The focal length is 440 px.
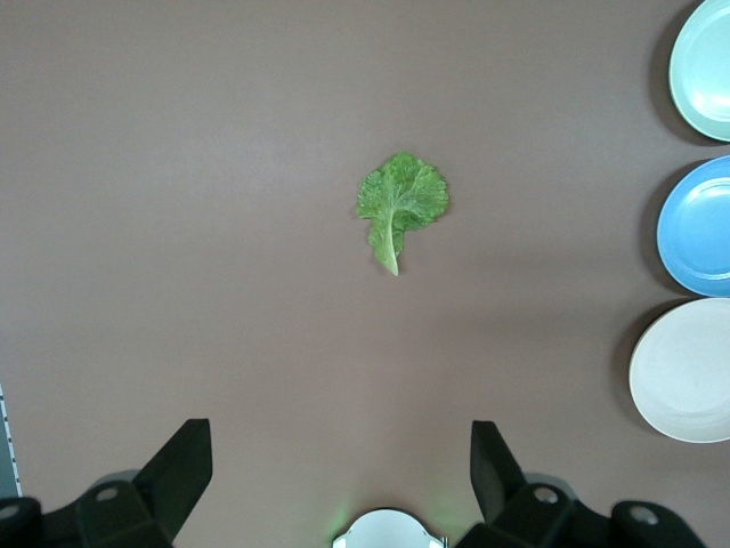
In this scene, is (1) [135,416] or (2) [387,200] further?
(1) [135,416]

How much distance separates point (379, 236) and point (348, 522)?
1.613 ft

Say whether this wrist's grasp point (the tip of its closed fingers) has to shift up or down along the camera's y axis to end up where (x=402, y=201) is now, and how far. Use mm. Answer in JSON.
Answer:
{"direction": "up", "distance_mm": 173}

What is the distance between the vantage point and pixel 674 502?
712 millimetres

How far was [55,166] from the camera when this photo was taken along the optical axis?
67.3cm

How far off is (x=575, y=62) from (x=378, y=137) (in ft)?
0.950

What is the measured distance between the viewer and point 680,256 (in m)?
0.627

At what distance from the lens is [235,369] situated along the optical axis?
715 millimetres

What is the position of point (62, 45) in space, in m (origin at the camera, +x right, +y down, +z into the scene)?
(-0.447, -0.341, 0.640)

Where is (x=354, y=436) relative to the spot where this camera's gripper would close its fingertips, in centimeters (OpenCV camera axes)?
(-1.3, 19.6, 56.0)

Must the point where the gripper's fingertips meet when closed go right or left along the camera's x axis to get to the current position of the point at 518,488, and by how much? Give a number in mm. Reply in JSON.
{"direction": "right", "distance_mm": 49}

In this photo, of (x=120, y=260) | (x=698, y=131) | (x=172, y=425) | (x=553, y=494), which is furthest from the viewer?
(x=172, y=425)

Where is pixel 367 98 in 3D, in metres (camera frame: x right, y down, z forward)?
(-0.001, -0.257, 0.629)

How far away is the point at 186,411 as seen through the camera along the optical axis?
0.734 m

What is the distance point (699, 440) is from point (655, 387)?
105 mm

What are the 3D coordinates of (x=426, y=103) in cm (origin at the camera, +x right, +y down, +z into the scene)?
(8.1, -24.9, 62.6)

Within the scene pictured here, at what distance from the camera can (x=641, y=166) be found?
2.046ft

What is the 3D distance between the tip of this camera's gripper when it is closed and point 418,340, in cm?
53.3

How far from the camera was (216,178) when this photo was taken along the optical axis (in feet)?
2.172

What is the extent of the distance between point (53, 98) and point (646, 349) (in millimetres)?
962

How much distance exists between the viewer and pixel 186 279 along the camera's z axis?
27.28 inches

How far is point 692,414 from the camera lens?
67.3 centimetres

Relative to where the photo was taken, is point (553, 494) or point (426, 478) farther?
point (426, 478)

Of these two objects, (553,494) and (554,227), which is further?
(554,227)

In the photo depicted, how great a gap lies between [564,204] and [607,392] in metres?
0.301

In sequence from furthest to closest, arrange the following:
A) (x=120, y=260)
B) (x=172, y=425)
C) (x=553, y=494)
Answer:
(x=172, y=425)
(x=120, y=260)
(x=553, y=494)

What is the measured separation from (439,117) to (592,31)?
232 mm
